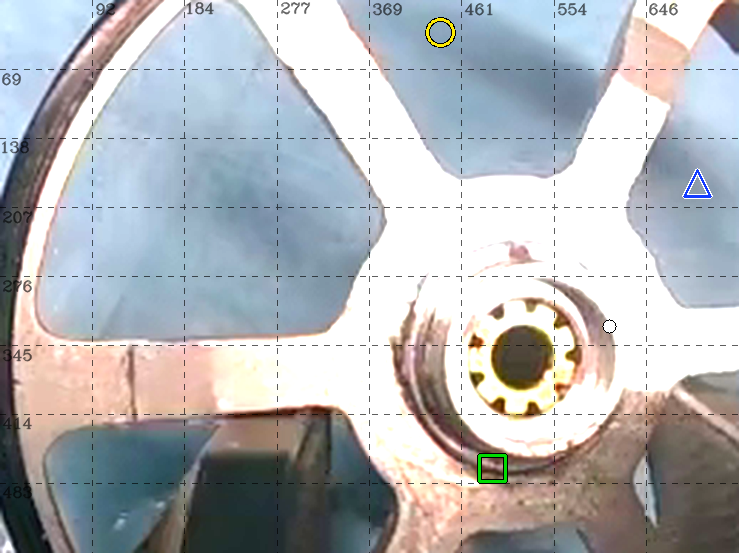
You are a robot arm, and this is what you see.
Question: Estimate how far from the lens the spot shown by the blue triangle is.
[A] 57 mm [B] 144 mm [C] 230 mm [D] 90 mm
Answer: B

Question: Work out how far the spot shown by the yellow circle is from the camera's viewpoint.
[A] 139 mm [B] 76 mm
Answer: A

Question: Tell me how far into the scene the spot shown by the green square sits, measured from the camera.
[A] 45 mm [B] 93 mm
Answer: B

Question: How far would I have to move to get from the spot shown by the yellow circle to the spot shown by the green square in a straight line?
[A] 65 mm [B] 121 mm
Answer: A

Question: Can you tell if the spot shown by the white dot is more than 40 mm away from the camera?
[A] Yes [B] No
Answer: A

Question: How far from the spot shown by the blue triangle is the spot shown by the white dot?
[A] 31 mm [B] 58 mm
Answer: B

